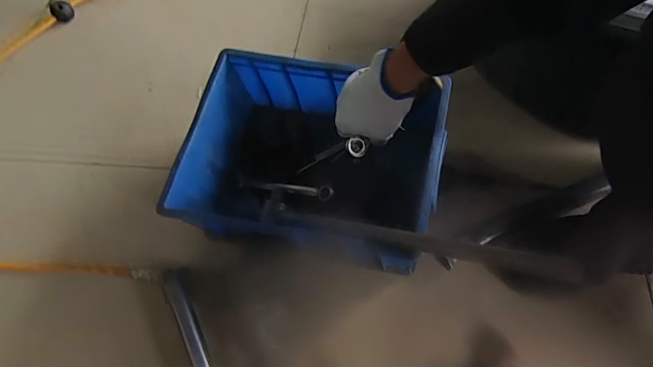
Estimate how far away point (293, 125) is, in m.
0.51
